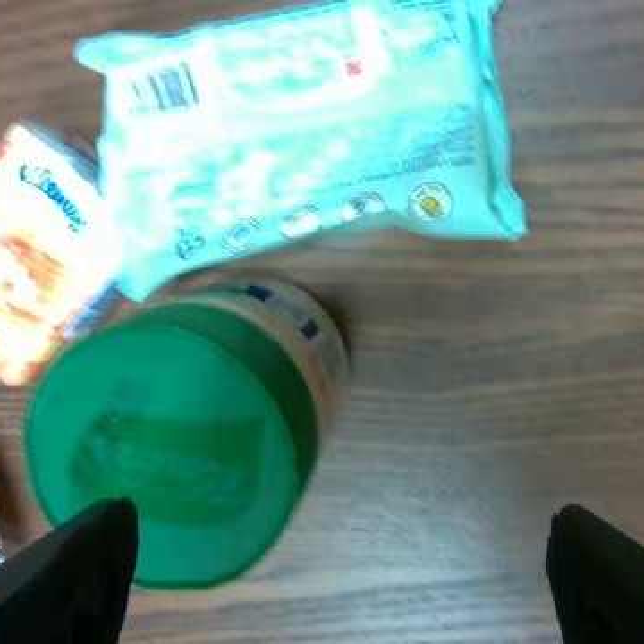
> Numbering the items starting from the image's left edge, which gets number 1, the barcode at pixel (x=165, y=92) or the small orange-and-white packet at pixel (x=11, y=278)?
The small orange-and-white packet.
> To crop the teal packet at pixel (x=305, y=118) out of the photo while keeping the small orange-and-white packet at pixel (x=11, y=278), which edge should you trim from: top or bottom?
Top.
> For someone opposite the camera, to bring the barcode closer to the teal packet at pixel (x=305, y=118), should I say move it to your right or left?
Left.
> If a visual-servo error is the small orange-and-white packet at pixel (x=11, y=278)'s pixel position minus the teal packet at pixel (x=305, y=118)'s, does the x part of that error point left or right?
Left.
